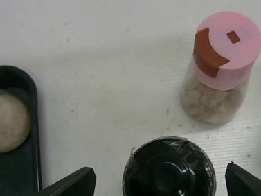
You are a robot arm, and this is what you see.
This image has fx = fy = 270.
To bring the tool in line with the pink-capped bottle seen at <221, 72>, nudge it right.
The remaining forward travel before the fingers are even with the pink-capped bottle seen at <221, 72> is 72 millimetres.
